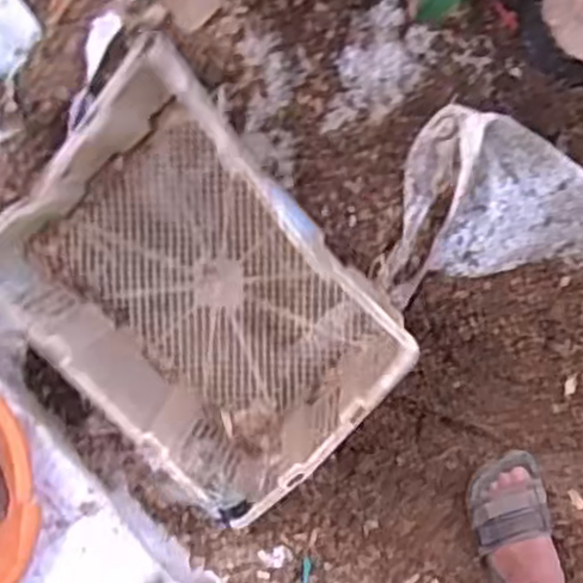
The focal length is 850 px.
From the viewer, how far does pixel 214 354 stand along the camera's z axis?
1223 millimetres

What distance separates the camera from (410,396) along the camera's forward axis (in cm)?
120.3

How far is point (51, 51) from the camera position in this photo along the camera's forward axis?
117.6 cm

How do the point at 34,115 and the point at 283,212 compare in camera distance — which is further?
the point at 34,115

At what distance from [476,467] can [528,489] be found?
0.082 m

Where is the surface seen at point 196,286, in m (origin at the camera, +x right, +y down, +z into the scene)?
(-0.128, -0.005, 1.214)

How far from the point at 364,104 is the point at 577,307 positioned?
40.9 centimetres

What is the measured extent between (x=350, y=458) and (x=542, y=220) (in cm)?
44.2

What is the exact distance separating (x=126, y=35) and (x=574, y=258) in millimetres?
675

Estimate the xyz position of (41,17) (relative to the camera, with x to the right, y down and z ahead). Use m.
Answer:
(-0.319, -0.353, 1.180)

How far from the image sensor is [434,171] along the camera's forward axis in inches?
44.40

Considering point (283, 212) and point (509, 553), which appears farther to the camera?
point (509, 553)

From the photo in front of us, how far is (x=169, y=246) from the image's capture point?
1210 mm

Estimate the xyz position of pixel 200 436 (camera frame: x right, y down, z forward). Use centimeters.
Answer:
(-12.6, 20.6, 121.5)

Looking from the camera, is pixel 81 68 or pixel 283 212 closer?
pixel 283 212

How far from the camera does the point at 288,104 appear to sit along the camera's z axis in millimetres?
1197

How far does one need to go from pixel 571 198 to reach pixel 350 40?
370mm

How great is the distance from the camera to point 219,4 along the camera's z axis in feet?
3.847

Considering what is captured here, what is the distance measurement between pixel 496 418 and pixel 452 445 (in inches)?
2.96

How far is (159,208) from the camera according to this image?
1.198 metres

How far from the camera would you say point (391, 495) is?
4.128 feet
